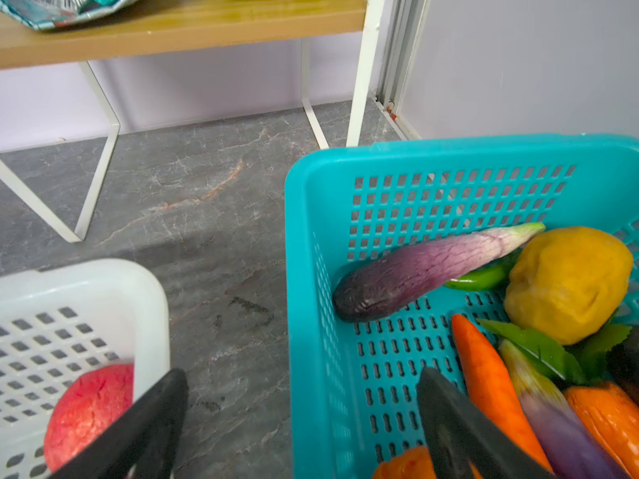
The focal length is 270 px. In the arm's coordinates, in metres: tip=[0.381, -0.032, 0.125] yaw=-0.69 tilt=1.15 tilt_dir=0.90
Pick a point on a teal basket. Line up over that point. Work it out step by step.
Teal basket: pixel (433, 153)
Where the gripper would land: (300, 390)
Error right in the picture ≈ 0.092 m
Error up in the picture ≈ 0.134 m
Picture right, in the arm's axes = (cos(yaw), sin(yaw)) = (cos(-0.69), sin(-0.69)) = (0.771, -0.637)
Picture up, in the arm's axes = (-sin(yaw), cos(yaw)) = (0.637, 0.771)
Move = error right × picture right + error up × picture up = 0.092 × (0.771, -0.637) + 0.134 × (0.637, 0.771) = (0.156, 0.045) m
New position = tip + move = (0.381, -0.032) + (0.156, 0.045) = (0.537, 0.013) m
Length of the move = √(0.156² + 0.045²) = 0.162 m
Lined up before the move (within 0.02 m)? 0.162 ≥ 0.02, so no
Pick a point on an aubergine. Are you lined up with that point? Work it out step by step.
Aubergine: pixel (425, 270)
Where the gripper would land: (300, 390)
Error right in the picture ≈ 0.091 m
Error up in the picture ≈ 0.086 m
Picture right, in the arm's axes = (cos(yaw), sin(yaw)) = (cos(-0.69), sin(-0.69)) = (0.771, -0.637)
Picture up, in the arm's axes = (-sin(yaw), cos(yaw)) = (0.637, 0.771)
Move = error right × picture right + error up × picture up = 0.091 × (0.771, -0.637) + 0.086 × (0.637, 0.771) = (0.125, 0.008) m
New position = tip + move = (0.381, -0.032) + (0.125, 0.008) = (0.506, -0.024) m
Length of the move = √(0.125² + 0.008²) = 0.125 m
Lined up (within 0.02 m)? 0.125 ≥ 0.02, so no
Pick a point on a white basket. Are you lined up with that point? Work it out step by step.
White basket: pixel (38, 286)
Where the gripper would land: (300, 390)
Error right in the picture ≈ -0.127 m
Error up in the picture ≈ 0.044 m
Picture right, in the arm's axes = (cos(yaw), sin(yaw)) = (cos(-0.69), sin(-0.69)) = (0.771, -0.637)
Picture up, in the arm's axes = (-sin(yaw), cos(yaw)) = (0.637, 0.771)
Move = error right × picture right + error up × picture up = -0.127 × (0.771, -0.637) + 0.044 × (0.637, 0.771) = (-0.070, 0.115) m
New position = tip + move = (0.381, -0.032) + (-0.070, 0.115) = (0.311, 0.083) m
Length of the move = √((-0.070)² + 0.115²) = 0.135 m
Lined up (within 0.02 m)? 0.135 ≥ 0.02, so no
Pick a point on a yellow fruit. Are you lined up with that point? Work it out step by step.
Yellow fruit: pixel (566, 282)
Where the gripper would land: (300, 390)
Error right in the picture ≈ 0.169 m
Error up in the picture ≈ 0.063 m
Picture right, in the arm's axes = (cos(yaw), sin(yaw)) = (cos(-0.69), sin(-0.69)) = (0.771, -0.637)
Picture up, in the arm's axes = (-sin(yaw), cos(yaw)) = (0.637, 0.771)
Move = error right × picture right + error up × picture up = 0.169 × (0.771, -0.637) + 0.063 × (0.637, 0.771) = (0.170, -0.059) m
New position = tip + move = (0.381, -0.032) + (0.170, -0.059) = (0.551, -0.091) m
Length of the move = √(0.170² + (-0.059)²) = 0.180 m
Lined up (within 0.02 m)? 0.180 ≥ 0.02, so no
